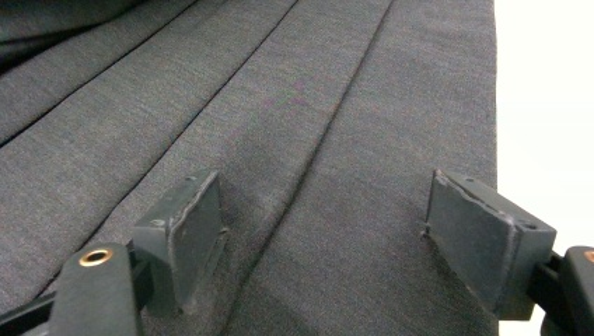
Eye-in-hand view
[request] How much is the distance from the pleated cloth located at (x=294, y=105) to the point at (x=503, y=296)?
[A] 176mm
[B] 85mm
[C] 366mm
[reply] [B] 85mm
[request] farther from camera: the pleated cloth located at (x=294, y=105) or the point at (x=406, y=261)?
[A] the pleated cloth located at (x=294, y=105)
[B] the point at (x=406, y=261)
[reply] [A] the pleated cloth located at (x=294, y=105)
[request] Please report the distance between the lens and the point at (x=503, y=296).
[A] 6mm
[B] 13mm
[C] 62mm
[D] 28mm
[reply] [C] 62mm
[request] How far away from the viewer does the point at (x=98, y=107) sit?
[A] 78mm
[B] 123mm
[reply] [B] 123mm
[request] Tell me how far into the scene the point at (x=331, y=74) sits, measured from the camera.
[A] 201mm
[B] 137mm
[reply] [B] 137mm
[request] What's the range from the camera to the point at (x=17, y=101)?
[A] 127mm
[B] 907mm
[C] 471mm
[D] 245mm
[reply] [A] 127mm
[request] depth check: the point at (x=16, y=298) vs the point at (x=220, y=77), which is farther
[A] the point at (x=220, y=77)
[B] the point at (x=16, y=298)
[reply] [A] the point at (x=220, y=77)
